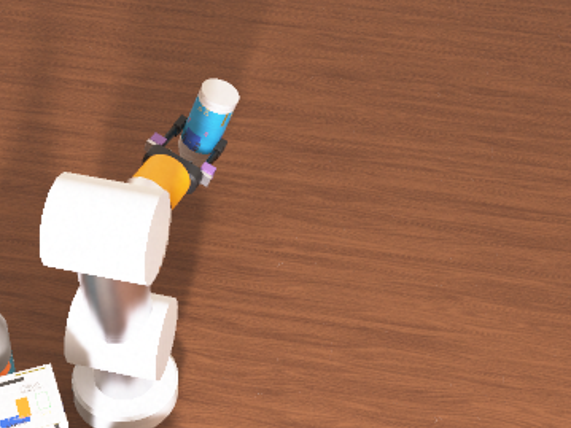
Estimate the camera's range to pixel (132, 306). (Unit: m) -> 1.058 m
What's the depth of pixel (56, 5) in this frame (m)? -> 1.823 m
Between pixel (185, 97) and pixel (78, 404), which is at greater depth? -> pixel (185, 97)
